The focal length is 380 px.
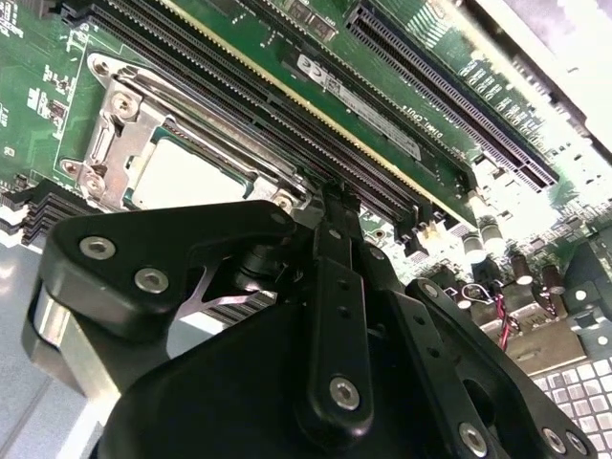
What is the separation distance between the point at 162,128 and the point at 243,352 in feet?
0.33

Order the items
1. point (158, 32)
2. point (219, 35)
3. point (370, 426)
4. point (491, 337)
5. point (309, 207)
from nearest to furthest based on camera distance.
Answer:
point (370, 426)
point (219, 35)
point (158, 32)
point (309, 207)
point (491, 337)

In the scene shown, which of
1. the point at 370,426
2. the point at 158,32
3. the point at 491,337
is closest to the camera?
the point at 370,426

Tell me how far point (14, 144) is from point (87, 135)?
3.8cm

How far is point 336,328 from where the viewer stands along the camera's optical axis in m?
0.08

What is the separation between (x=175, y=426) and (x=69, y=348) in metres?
0.03

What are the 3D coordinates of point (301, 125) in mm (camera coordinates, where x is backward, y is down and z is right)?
(-133, -36, -1)

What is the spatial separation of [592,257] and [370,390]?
0.461 ft

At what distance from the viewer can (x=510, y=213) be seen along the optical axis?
0.496 feet

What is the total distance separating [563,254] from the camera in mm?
162

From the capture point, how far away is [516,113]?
0.12 meters

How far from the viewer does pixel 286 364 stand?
2.87 inches

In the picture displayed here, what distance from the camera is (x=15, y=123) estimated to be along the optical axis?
0.15 meters

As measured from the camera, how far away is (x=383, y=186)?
146 millimetres

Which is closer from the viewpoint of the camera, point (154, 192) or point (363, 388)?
point (363, 388)

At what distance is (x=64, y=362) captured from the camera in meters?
0.08

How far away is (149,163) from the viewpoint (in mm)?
150

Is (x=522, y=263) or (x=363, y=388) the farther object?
(x=522, y=263)

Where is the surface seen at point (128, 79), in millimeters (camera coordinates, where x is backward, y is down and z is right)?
(-130, -51, -61)

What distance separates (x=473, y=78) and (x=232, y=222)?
0.286 feet

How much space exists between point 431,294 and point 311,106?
6.6 cm

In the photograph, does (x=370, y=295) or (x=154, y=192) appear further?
(x=154, y=192)

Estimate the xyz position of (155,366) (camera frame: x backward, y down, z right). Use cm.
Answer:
(-6.7, 2.5, -2.7)
